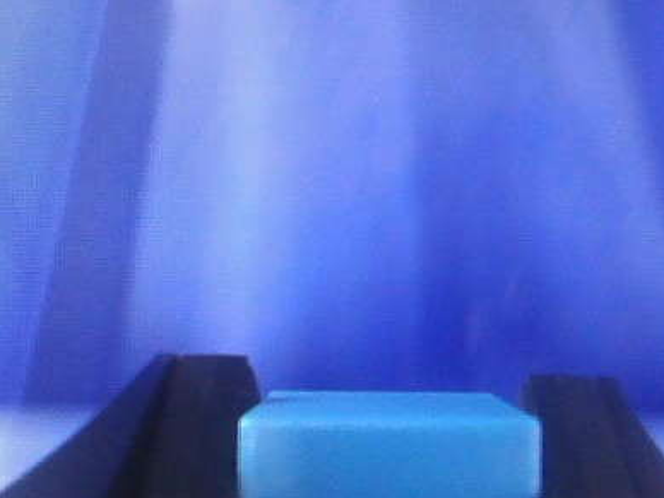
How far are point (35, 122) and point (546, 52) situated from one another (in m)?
0.304

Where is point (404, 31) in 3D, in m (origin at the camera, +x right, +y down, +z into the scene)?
(0.044, -0.130, 0.505)

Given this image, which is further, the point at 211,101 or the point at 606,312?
the point at 211,101

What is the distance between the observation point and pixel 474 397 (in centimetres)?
10.4

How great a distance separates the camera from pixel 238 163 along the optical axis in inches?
16.98

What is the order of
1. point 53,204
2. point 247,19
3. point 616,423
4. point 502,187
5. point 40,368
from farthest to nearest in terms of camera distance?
point 247,19 > point 502,187 > point 53,204 > point 40,368 > point 616,423

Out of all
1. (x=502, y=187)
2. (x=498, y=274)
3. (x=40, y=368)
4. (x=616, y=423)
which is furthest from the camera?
(x=502, y=187)

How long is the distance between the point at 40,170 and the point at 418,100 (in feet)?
0.690

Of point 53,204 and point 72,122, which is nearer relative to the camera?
point 53,204

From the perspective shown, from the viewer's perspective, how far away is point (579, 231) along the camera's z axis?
17.08 inches

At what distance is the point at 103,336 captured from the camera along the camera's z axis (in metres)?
0.369

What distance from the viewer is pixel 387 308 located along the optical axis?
39.4 cm

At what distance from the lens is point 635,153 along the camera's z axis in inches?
18.53

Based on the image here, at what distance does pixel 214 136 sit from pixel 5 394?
0.559 ft

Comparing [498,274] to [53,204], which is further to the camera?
[498,274]

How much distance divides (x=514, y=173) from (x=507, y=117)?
41mm

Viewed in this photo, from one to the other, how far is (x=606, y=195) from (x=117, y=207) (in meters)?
0.253

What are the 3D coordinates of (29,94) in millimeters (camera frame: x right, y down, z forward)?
(-121, -62, 346)

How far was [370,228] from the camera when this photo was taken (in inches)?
16.50

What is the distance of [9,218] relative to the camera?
32.6cm

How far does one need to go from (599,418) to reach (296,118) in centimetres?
37.0

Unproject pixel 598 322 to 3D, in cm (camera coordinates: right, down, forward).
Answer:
(12.8, 3.6, 40.4)

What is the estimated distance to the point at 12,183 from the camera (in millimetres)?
330
